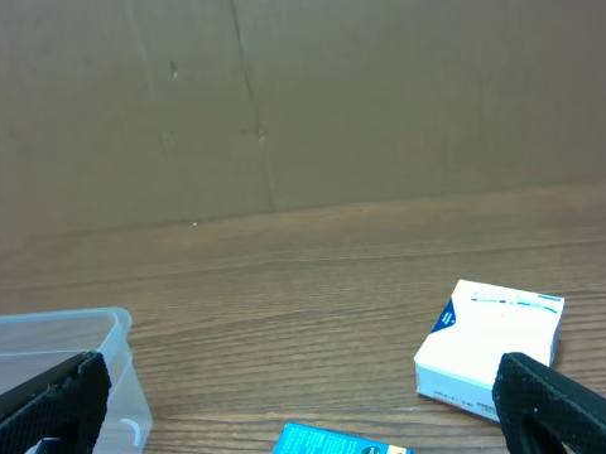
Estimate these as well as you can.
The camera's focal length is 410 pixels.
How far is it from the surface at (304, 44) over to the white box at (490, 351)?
43.1 centimeters
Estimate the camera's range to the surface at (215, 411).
31.9 centimeters
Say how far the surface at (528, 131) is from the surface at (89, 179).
65.7 centimeters
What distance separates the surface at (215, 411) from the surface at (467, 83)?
49.3 centimeters
